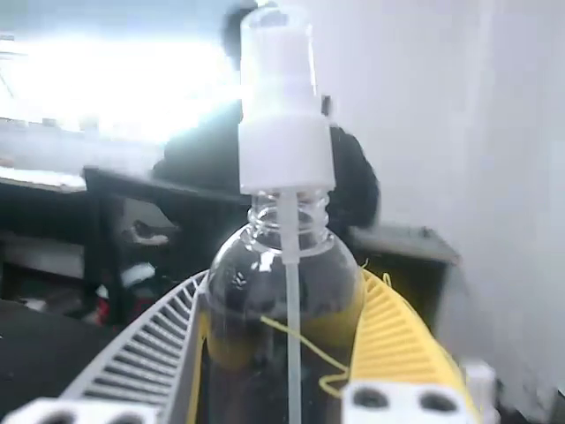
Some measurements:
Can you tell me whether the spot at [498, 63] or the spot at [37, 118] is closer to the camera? spot at [498, 63]
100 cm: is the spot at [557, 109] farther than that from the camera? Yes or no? yes
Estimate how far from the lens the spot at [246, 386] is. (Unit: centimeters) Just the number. 10
